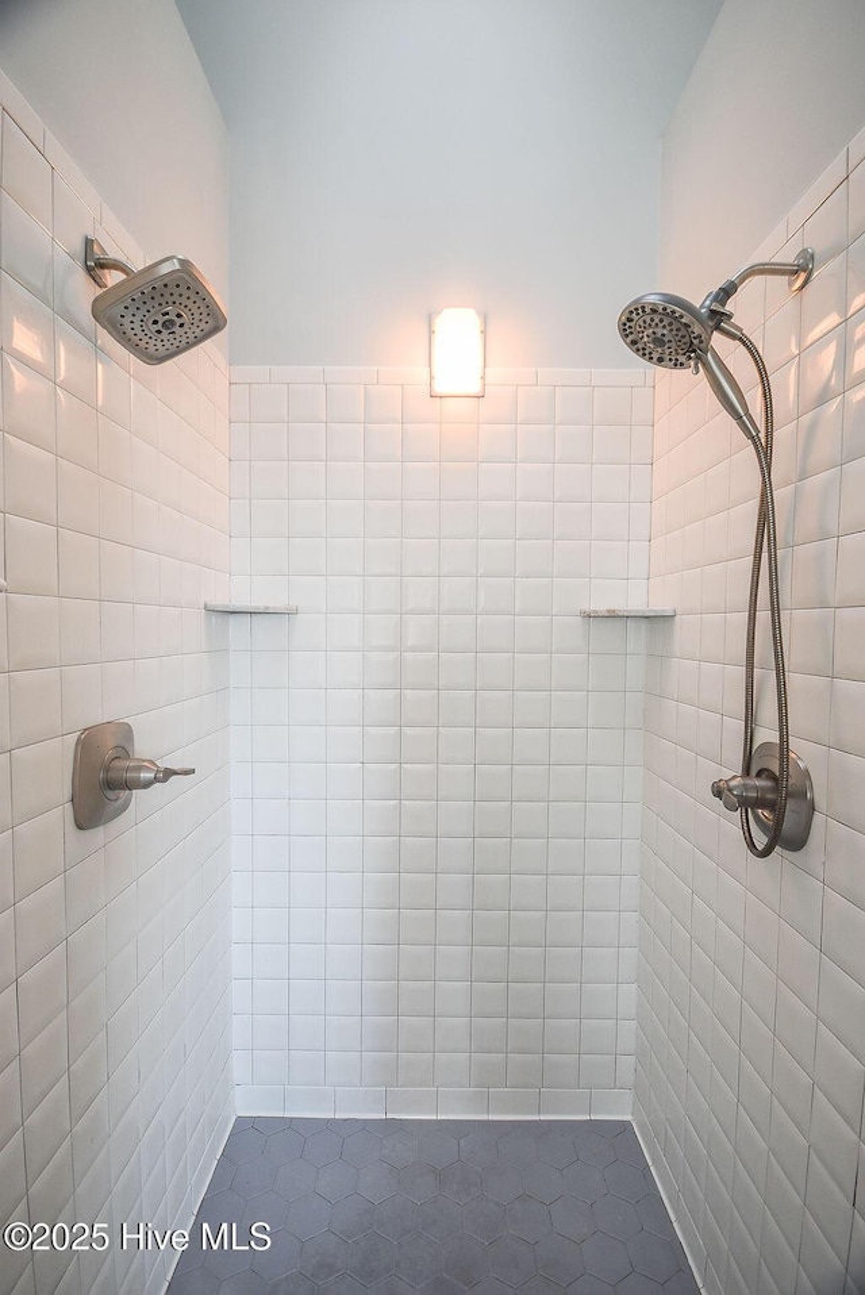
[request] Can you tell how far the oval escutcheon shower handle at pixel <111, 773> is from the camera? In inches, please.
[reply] 42.2
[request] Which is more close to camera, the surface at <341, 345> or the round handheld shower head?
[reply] round handheld shower head
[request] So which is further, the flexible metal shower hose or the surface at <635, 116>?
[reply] surface at <635, 116>
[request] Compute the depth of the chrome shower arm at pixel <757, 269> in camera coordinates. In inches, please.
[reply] 40.7
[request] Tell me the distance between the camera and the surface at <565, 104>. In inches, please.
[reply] 62.0
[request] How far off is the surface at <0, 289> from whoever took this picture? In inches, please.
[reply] 34.0
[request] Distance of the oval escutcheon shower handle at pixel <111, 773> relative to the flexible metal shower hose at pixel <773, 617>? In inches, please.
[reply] 39.2
